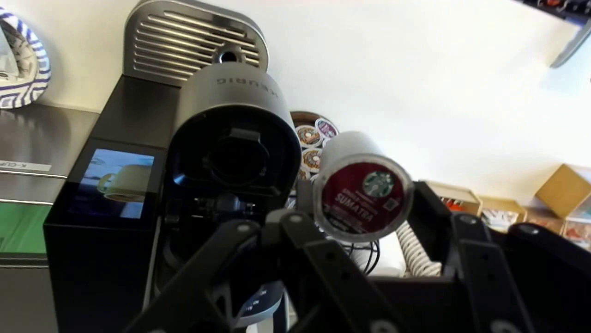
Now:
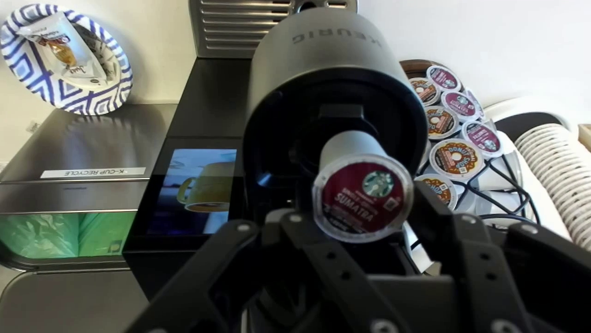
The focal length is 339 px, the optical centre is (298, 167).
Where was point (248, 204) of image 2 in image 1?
[162, 198]
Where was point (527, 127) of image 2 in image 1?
hidden
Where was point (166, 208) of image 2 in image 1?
[86, 194]
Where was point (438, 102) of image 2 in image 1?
[320, 146]
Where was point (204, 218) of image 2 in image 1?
[121, 205]
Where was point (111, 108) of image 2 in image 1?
[18, 104]
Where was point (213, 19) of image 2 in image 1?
[145, 47]
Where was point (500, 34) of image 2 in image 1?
[369, 105]
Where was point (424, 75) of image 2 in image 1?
[313, 124]
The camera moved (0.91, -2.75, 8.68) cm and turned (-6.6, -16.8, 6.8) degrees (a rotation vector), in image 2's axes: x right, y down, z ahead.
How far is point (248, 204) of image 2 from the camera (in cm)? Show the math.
Match in image 1: (162, 198)
Lens distortion: small
Corrected for the turn = (162, 198) rotated by (6.6, 16.8, -6.8) degrees = (270, 167)
Parallax in y = 167 - 204 = -37 px
Pixels from centre = 167 - 167 = 0 px
Depth = (focal length * move down - pixels from centre * move ahead) / parallax = (339 * (-2.75) - 0 * 8.68) / (-37) = (-932.25 - 0) / (-37) = -932.25 / (-37) = 25.2 cm
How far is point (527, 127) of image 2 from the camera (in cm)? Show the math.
Match in image 1: hidden, so can't triangulate
Estimated depth ≈ 57.3 cm
